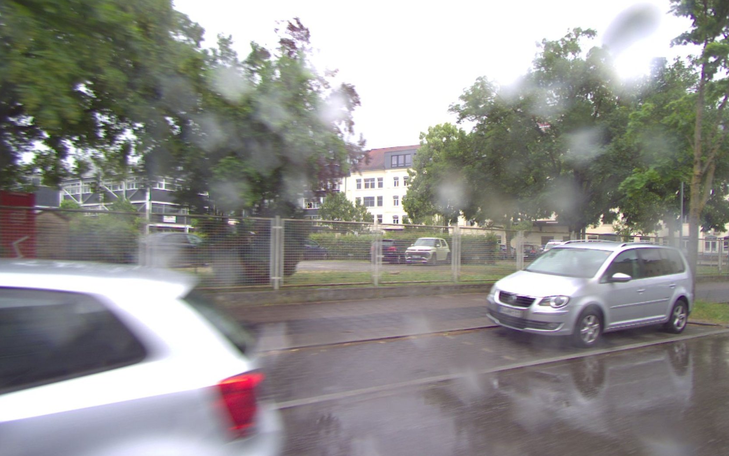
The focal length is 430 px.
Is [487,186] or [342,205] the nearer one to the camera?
[487,186]

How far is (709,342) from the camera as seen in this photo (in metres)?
11.5

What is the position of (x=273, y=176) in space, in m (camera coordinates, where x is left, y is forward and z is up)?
(2.02, 9.82, 1.10)

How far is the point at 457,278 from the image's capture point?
12.9 m

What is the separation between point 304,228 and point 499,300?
6.59 meters

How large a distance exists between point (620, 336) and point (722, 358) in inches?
274

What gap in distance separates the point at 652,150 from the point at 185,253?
12683 mm

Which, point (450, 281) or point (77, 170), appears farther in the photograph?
point (77, 170)

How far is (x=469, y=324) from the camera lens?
7.50 meters

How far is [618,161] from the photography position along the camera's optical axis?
45.1 feet

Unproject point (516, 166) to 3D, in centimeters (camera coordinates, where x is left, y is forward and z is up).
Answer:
(-706, 1977, 273)

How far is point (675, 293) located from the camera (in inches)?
314

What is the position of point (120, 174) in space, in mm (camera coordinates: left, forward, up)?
(8198, 15154, 1731)

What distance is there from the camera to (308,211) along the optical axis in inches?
486

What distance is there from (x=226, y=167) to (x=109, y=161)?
822 cm

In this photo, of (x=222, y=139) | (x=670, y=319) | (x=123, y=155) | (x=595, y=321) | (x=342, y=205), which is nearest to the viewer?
(x=595, y=321)

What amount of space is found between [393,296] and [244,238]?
162 inches

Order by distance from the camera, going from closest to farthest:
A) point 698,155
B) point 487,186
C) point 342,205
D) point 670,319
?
point 670,319, point 698,155, point 487,186, point 342,205

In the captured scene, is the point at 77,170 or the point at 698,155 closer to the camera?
the point at 698,155

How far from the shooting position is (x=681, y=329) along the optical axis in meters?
7.66

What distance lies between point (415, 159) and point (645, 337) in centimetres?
3317

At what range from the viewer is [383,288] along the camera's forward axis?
430 inches

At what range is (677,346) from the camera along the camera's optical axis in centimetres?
777
